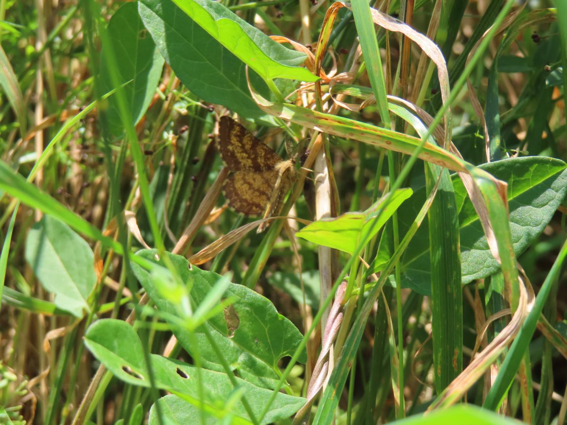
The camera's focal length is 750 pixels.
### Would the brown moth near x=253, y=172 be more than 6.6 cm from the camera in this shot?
yes

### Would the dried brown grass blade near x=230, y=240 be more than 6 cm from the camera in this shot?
yes

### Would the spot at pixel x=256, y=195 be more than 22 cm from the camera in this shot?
no

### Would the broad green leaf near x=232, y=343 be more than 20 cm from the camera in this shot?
no

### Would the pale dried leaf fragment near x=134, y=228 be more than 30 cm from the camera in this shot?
no

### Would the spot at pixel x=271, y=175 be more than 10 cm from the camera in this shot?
yes

